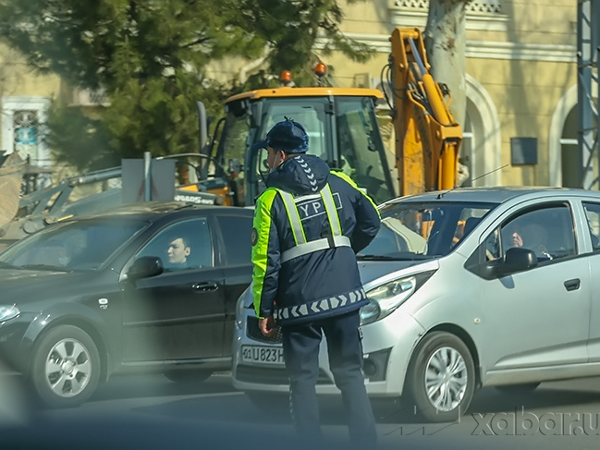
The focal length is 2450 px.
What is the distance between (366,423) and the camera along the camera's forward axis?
1240 centimetres

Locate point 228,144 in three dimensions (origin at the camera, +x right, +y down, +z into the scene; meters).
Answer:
(-0.90, -1.01, 30.85)

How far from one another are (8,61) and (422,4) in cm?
1196

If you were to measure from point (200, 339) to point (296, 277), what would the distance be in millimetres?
7315

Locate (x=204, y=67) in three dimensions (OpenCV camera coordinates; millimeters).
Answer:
(-1476, -2436, 37989)

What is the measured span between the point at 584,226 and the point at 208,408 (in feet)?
10.1

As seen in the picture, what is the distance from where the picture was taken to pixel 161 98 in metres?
36.5

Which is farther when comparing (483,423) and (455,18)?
(455,18)

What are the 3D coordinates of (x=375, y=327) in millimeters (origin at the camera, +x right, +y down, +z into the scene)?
(473, 641, 15317)

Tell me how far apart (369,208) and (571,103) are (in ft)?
140

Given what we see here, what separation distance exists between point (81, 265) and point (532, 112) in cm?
3602

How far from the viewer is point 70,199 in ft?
102

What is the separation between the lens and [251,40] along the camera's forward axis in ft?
124

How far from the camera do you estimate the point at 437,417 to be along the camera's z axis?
15.7m

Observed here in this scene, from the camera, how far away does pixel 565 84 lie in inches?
2161

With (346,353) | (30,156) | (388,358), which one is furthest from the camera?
(30,156)

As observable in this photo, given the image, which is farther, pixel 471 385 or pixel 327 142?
pixel 327 142

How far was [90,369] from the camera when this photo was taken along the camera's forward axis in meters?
18.2

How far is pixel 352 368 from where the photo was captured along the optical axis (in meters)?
12.4

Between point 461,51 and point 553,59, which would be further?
point 553,59

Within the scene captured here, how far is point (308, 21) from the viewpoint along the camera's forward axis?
40.1 m

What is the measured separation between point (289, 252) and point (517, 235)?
5.20 meters

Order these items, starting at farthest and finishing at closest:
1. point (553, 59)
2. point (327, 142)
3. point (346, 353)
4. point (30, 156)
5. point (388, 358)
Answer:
1. point (553, 59)
2. point (30, 156)
3. point (327, 142)
4. point (388, 358)
5. point (346, 353)
